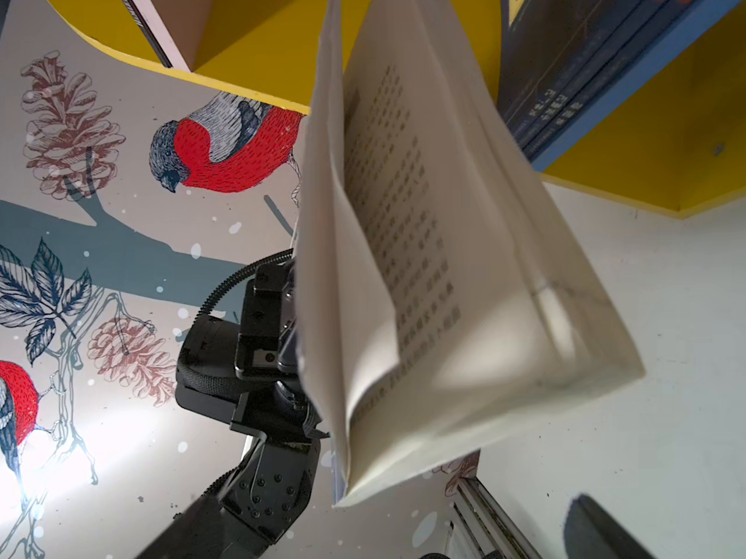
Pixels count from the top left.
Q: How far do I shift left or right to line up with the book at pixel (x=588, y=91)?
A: With respect to the gripper tips, the lateral displacement of the book at pixel (x=588, y=91) is 110 millimetres to the right.
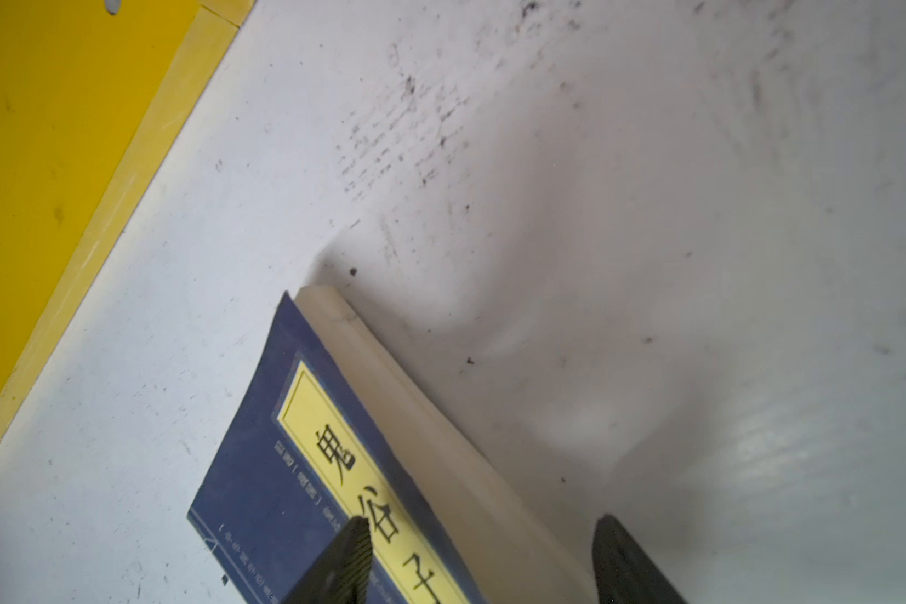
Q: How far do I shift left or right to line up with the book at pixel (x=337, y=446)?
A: With respect to the gripper tips, the lateral displacement of the book at pixel (x=337, y=446) is 42 millimetres to the left.
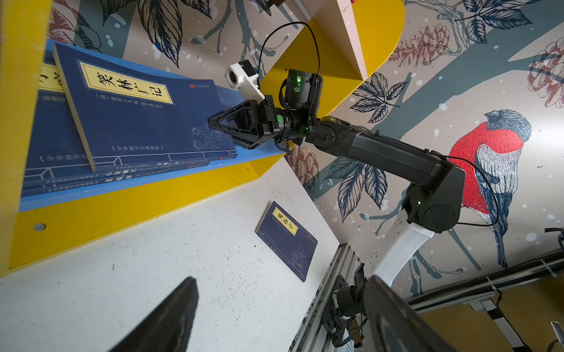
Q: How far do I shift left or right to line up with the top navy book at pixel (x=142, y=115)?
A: With respect to the gripper tips, the lateral displacement of the top navy book at pixel (x=142, y=115) is 163 millimetres to the left.
